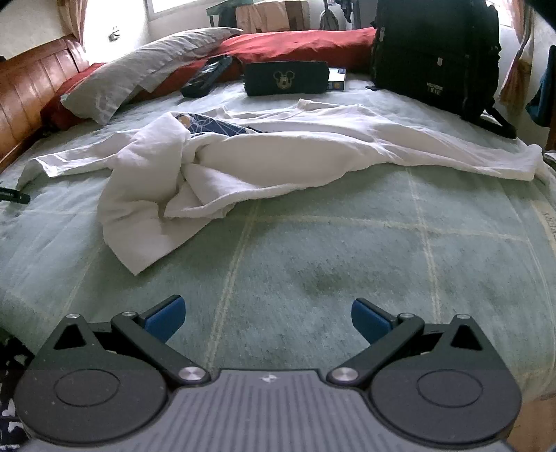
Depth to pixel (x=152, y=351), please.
6.4 centimeters

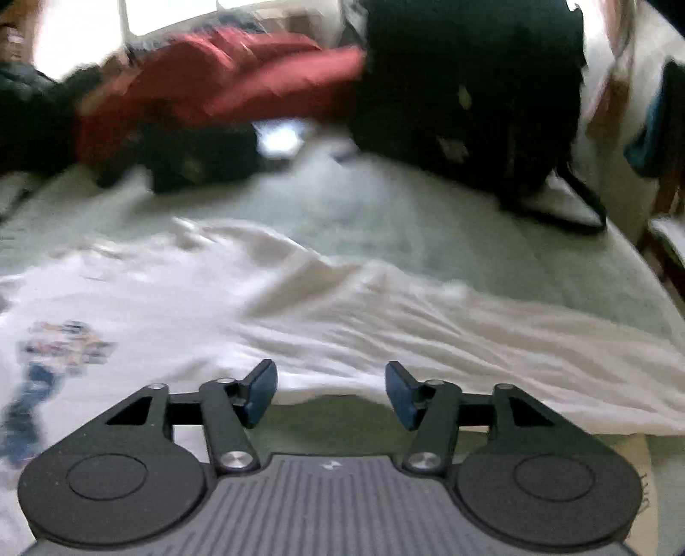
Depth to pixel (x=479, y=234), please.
29.8 centimeters

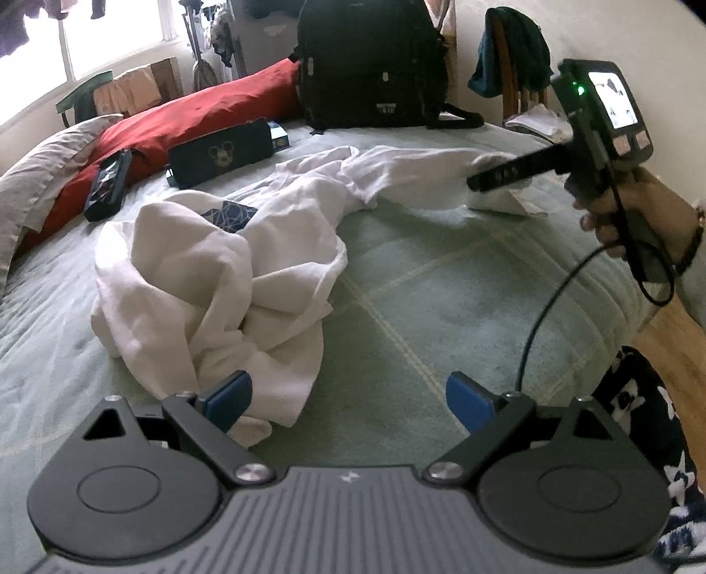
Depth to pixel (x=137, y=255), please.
18.5 centimeters

